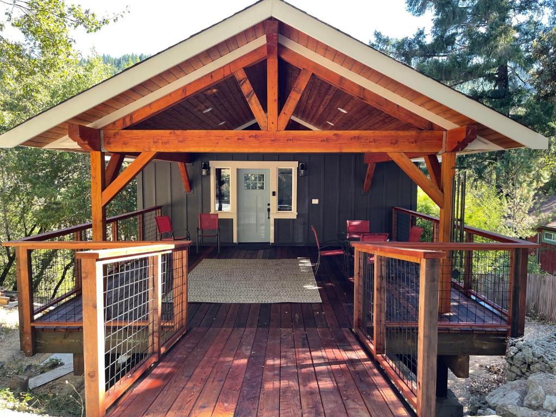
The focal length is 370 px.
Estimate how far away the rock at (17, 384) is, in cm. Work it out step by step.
Edges: (9, 383), (28, 383)
Actual span ≈ 28.9 cm
Span in the image = 28 - 9 = 19 px
Depth = focal length · actual span / span in the image = 370 · 28.9 / 19 = 562.8 cm
